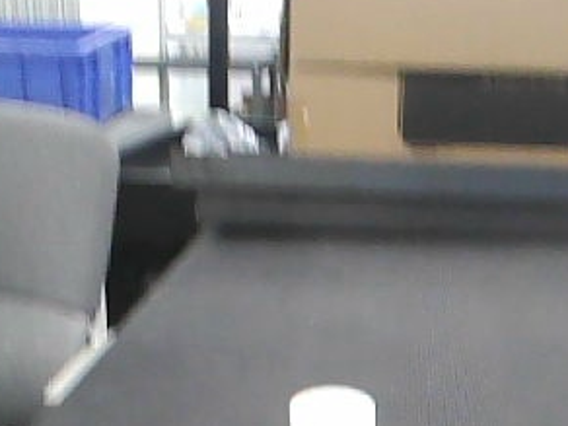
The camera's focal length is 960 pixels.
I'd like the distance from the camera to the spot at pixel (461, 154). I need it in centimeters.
96.8
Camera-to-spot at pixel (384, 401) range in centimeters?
58.4
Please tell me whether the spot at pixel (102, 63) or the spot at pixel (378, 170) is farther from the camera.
spot at pixel (102, 63)
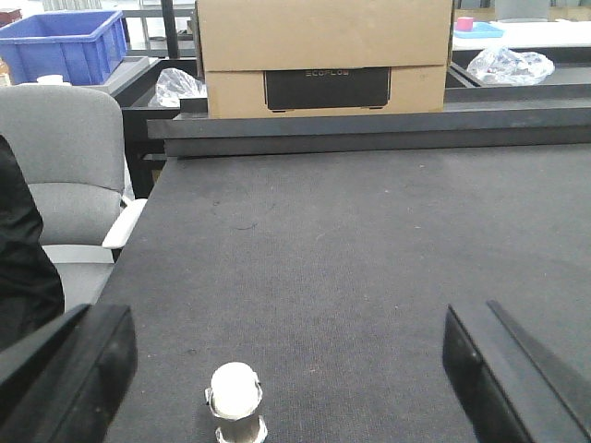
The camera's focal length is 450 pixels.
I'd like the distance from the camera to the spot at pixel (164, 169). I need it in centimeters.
90.6
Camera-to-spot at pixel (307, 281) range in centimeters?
57.8
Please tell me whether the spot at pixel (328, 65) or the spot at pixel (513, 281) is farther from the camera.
spot at pixel (328, 65)
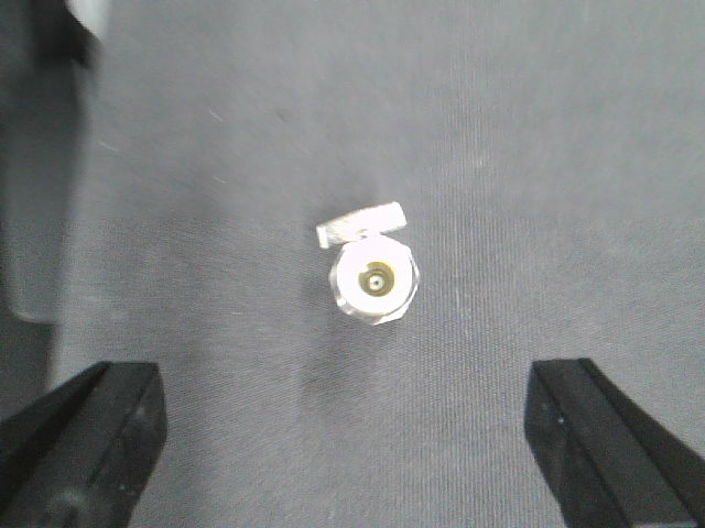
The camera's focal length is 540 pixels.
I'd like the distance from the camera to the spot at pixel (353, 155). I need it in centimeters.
33.8
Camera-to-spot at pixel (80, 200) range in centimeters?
34.8
